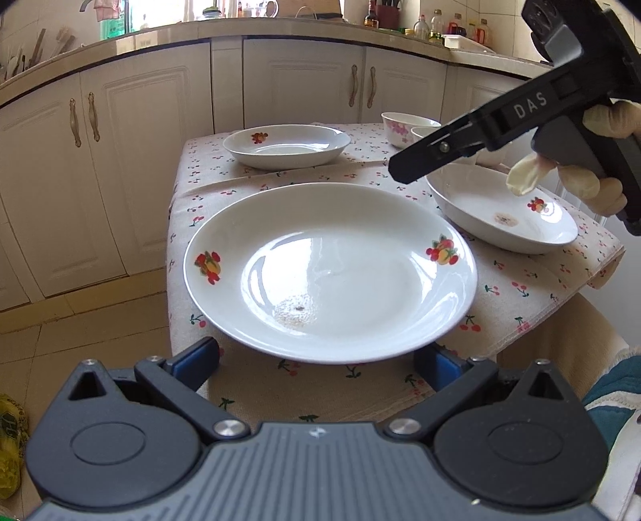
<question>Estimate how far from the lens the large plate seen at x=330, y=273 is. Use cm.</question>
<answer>approx. 20cm</answer>
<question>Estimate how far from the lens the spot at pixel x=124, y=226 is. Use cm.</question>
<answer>approx. 78cm</answer>
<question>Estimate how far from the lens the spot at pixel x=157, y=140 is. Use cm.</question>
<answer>approx. 68cm</answer>
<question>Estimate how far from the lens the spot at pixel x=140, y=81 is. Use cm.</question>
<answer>approx. 56cm</answer>
